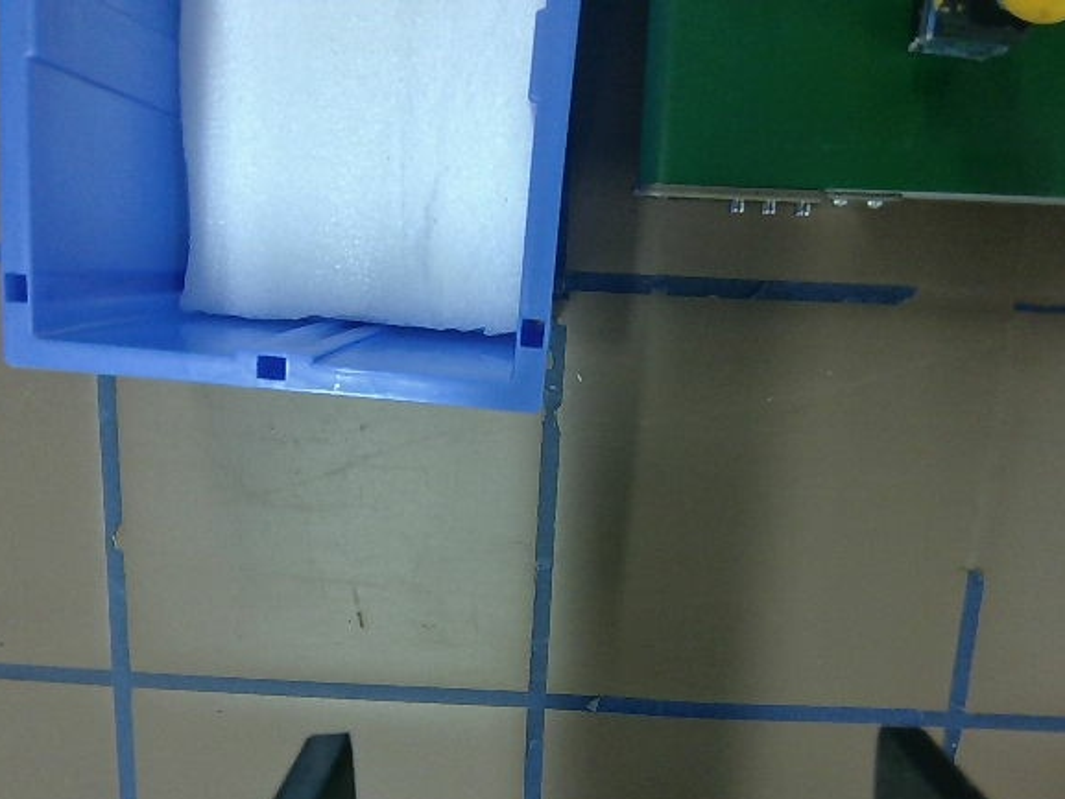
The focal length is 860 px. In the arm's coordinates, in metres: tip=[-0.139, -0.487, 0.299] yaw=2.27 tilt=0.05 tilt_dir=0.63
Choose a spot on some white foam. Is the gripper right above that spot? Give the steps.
White foam: at (358, 130)
Where the gripper would land: (571, 463)
Error right in the picture ≈ -0.097 m
Error up in the picture ≈ 0.165 m
Picture right, in the arm's axes = (cos(yaw), sin(yaw)) = (cos(2.27), sin(2.27)) = (-0.644, 0.765)
Picture up, in the arm's axes = (-sin(yaw), cos(yaw)) = (-0.765, -0.644)
Move = error right × picture right + error up × picture up = -0.097 × (-0.644, 0.765) + 0.165 × (-0.765, -0.644) = (-0.064, -0.180) m
Goal = tip + move = (-0.139, -0.487) + (-0.064, -0.180) = (-0.203, -0.667) m
Length of the move = √((-0.064)² + (-0.180)²) = 0.191 m
Lined up (within 0.02 m)? 0.191 ≥ 0.02, so no
